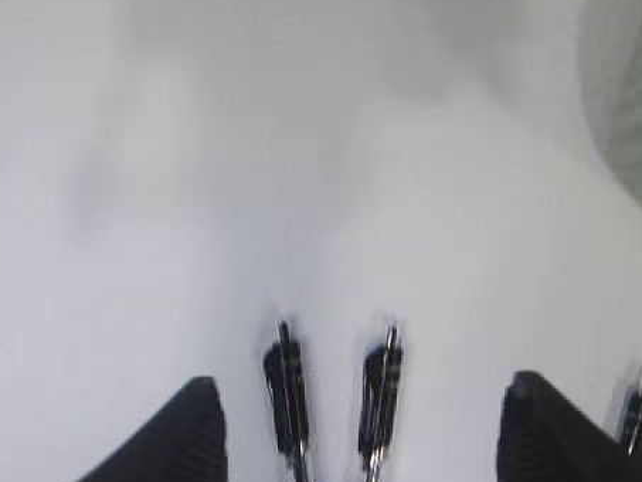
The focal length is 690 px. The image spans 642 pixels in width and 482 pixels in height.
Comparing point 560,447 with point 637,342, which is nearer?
point 560,447

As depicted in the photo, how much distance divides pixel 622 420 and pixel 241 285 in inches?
6.93

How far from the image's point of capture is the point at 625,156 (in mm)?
257

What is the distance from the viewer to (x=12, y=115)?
30.4 cm

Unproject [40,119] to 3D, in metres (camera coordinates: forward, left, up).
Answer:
(0.304, 0.118, 0.051)

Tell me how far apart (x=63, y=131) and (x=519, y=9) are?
0.200 m

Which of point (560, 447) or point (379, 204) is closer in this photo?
point (560, 447)

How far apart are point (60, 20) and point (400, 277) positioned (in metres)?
0.179

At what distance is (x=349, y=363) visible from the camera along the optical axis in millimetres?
302

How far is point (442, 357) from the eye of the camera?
30.0cm

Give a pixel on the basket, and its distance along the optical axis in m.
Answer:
(641, 92), 0.248 m

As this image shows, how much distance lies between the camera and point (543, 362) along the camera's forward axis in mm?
298

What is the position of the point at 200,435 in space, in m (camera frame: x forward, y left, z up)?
(0.100, 0.017, -0.028)

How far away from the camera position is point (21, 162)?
1.000ft

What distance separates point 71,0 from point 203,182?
0.305ft

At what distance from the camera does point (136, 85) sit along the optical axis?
0.302 meters

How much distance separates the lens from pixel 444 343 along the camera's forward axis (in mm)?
300

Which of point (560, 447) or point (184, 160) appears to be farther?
point (184, 160)
